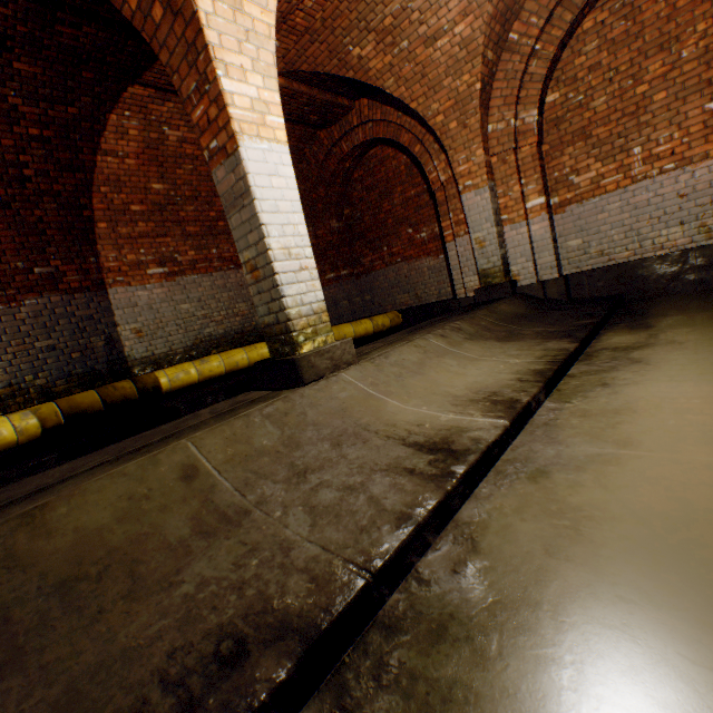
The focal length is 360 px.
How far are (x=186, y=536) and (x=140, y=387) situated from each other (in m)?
4.73

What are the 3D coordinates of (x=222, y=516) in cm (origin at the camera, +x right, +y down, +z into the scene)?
(-60, 72, 160)

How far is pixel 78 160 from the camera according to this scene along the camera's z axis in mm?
5516

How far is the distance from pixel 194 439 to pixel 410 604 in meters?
1.43

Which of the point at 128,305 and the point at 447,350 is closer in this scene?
the point at 447,350

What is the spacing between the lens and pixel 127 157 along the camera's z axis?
5.93 m

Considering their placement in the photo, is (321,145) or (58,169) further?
(321,145)

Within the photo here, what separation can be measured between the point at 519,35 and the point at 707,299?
4.42m

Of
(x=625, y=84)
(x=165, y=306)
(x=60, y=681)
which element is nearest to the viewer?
(x=60, y=681)

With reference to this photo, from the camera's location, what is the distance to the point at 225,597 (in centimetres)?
121

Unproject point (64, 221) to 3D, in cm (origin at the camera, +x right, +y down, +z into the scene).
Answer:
(-467, -216, 569)

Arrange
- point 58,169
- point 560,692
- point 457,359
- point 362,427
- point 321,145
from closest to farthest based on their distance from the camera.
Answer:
point 560,692 → point 362,427 → point 457,359 → point 58,169 → point 321,145

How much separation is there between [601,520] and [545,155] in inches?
243

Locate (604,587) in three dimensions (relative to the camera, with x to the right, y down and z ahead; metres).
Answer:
(0.74, 0.69, 1.06)

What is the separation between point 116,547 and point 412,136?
24.5 ft

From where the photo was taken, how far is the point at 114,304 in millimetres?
6230

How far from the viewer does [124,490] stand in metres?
1.67

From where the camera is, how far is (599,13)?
4.84 metres

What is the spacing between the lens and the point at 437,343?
3.65 metres

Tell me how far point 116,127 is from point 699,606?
7778 mm

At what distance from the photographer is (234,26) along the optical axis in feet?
8.33

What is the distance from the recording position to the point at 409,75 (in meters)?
5.48

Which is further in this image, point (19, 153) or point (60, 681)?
point (19, 153)
